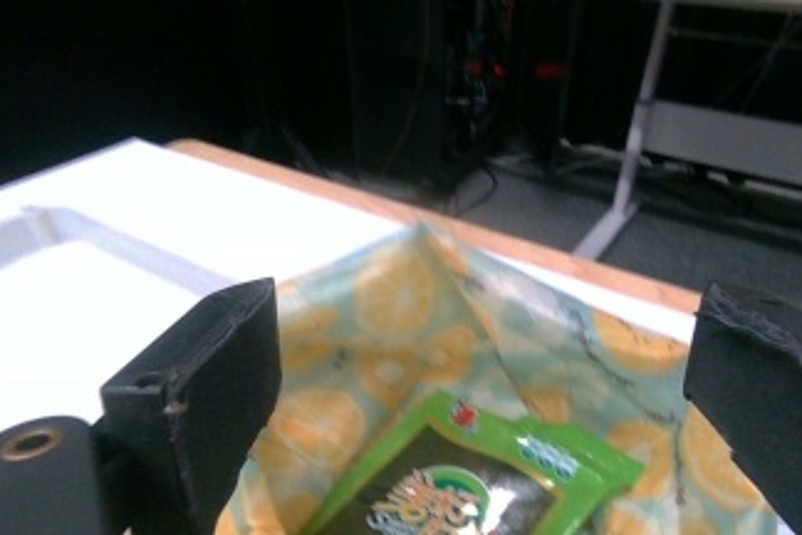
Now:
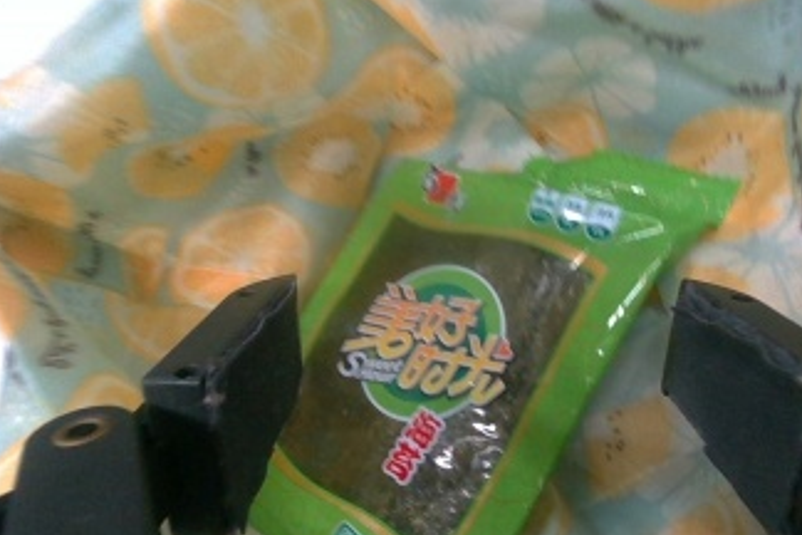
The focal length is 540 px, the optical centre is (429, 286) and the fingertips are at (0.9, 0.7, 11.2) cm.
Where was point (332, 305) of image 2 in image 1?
[370, 475]
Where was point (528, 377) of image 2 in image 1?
out of view
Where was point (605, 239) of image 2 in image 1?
[566, 478]
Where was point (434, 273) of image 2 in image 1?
[449, 471]
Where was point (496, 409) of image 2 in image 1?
out of view
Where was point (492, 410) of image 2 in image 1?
out of view
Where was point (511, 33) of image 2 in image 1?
[539, 347]
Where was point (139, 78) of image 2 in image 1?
[341, 307]
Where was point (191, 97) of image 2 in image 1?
[355, 323]
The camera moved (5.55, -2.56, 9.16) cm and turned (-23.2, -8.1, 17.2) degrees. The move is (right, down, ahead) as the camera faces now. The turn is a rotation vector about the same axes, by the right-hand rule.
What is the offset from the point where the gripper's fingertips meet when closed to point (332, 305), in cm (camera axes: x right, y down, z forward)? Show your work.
Same point in image 1: (370, 475)
Lens distortion: small
With the camera's turn undone = (370, 475) rotated by (23.2, 8.1, -17.2) degrees = (471, 249)
Disparity in x = 471 - 332 = 139 px
Pixels from centre = 471 - 429 = 42 px
Depth = (focal length * move right - pixels from centre * move ahead) / disparity = (540 * 5.55 - 42 * 9.16) / 139 = (2997 - 384.72) / 139 = 2612.28 / 139 = 18.8 cm
Right of the camera = (x - centre x) * depth / focal length = (332 - 429) * 18.8 / 540 = -3.4 cm
Down from the camera = (y - centre y) * depth / focal length = (305 - 286) * 18.8 / 540 = 0.7 cm
From the fingertips = (right, down, depth) - fingertips = (-3.4, 0.7, 18.8) - (0.9, 0.7, 11.2) = (-4.3, 0.0, 7.6) cm
If I closed now, would that point be between the fingertips? no
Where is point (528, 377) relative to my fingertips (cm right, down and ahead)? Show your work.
Same point in image 1: out of view, so can't triangulate
Depth by eye: about 14.6 cm
Right of the camera = (x - centre x) * depth / focal length = (528 - 429) * 14.6 / 540 = 2.7 cm
Down from the camera = (y - centre y) * depth / focal length = (377 - 286) * 14.6 / 540 = 2.5 cm
From the fingertips = (right, down, depth) - fingertips = (2.7, 2.5, 14.6) - (0.9, 0.7, 11.2) = (1.8, 1.8, 3.4) cm
If I closed now, would that point be between the fingertips? no
